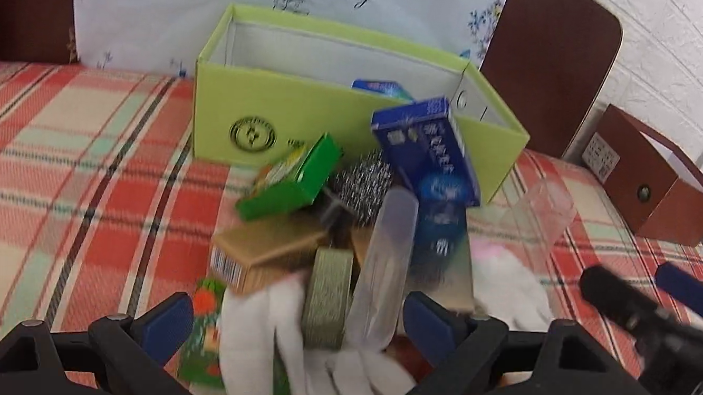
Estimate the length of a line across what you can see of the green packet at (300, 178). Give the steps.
Real span ≈ 8.2 cm
Endpoints: (240, 215), (341, 153)
Span in the image = sqrt((341 - 240)^2 + (215 - 153)^2) = 119 px
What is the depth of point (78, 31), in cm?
37.3
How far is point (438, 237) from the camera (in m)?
0.251
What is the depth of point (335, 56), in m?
0.401
